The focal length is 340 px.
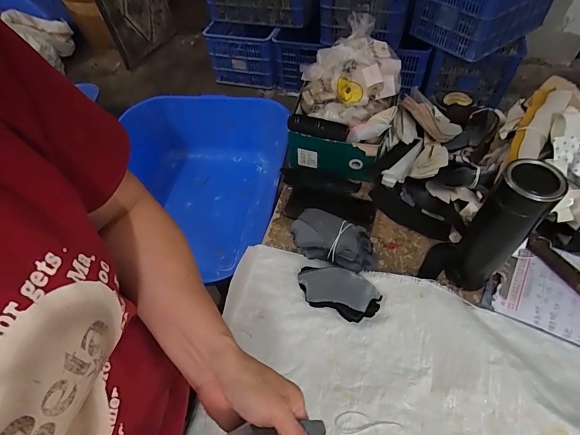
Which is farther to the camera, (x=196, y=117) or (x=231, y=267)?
(x=196, y=117)

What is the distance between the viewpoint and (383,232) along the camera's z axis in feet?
2.026

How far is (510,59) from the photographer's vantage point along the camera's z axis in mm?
1784

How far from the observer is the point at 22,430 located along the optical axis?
0.167m

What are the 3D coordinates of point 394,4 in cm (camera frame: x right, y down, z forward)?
(48.1, -97.7, 157.5)

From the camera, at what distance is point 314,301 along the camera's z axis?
52.6cm

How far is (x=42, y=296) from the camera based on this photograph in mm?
174

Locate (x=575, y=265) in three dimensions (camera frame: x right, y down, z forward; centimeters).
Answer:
(44.7, 7.5, 53.6)

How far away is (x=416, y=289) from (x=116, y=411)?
42.5 centimetres

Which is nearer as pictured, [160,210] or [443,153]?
[160,210]

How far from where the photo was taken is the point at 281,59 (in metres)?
1.874

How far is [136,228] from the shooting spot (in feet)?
1.031

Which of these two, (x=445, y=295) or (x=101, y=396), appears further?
(x=445, y=295)

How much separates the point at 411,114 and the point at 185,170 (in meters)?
0.716

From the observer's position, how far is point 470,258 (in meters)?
0.507

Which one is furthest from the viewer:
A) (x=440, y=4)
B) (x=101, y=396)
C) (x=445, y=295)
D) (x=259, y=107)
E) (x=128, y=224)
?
(x=440, y=4)

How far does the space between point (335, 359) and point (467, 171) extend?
0.384 metres

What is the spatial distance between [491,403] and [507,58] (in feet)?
6.269

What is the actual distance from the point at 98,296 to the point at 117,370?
0.276 ft

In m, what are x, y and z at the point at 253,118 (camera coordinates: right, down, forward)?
(-0.111, -0.298, 1.034)

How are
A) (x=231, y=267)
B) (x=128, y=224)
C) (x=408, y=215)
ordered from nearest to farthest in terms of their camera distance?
(x=128, y=224)
(x=408, y=215)
(x=231, y=267)

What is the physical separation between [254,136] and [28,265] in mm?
928

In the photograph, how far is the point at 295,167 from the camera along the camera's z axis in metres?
0.710
